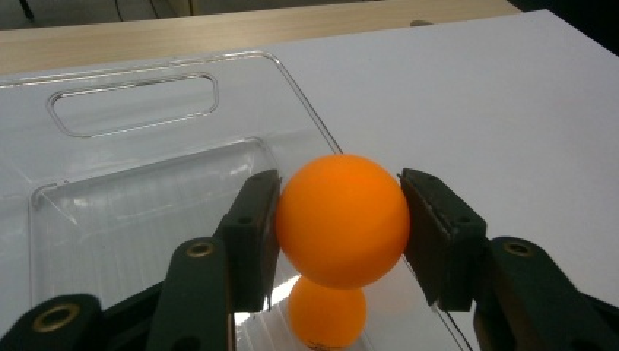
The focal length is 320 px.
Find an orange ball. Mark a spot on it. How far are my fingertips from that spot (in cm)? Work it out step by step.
Where the fingertips would meet: at (338, 193), depth ~ 11.2 cm
Orange ball: at (342, 221), depth ~ 7.0 cm
Ahead = object depth - fingertip depth = 7.0 - 11.2 = -4.2 cm
Right of the fingertips ~ -0.3 cm
Down from the fingertips ~ 0.4 cm
Straight-line distance = sqrt(ahead**2 + right**2 + down**2) = sqrt((-4.2)**2 + (-0.3)**2 + 0.4**2) = 4.2 cm
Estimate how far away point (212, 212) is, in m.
0.21
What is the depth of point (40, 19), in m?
1.05
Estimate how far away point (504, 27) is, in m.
0.46
